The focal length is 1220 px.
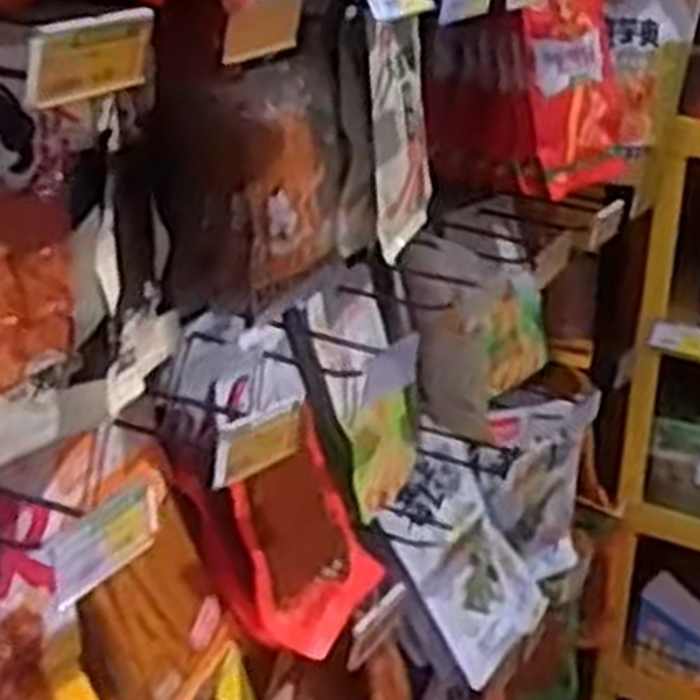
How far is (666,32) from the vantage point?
1.52m

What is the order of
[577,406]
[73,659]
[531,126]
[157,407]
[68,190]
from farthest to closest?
[577,406]
[531,126]
[157,407]
[73,659]
[68,190]

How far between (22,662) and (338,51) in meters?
0.59

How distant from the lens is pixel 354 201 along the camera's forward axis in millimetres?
1184

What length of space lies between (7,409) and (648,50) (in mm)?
1037

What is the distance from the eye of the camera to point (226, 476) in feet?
2.80

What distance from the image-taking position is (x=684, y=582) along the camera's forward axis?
1.93 m

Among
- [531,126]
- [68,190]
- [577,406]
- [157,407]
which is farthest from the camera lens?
[577,406]

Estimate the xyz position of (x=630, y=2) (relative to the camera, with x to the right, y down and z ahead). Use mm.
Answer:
(355, -440, 1494)

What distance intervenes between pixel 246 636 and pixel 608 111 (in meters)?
0.77

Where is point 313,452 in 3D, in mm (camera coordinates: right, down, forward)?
(-33, 96, 1193)

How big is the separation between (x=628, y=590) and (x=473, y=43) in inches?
37.73

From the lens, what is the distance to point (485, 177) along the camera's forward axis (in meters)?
1.47

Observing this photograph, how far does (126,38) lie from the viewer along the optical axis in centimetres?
65.6

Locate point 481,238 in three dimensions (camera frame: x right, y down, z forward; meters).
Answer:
(0.170, -0.145, 1.558)

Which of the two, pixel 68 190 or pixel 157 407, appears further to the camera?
pixel 157 407

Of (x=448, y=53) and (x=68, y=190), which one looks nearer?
(x=68, y=190)

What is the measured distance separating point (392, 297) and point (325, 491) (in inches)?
10.79

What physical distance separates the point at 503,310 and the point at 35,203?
35.31 inches

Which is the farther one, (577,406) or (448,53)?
(577,406)

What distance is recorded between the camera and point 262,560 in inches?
43.03

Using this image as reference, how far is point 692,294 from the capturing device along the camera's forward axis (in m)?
1.87

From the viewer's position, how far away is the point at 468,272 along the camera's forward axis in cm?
137.4
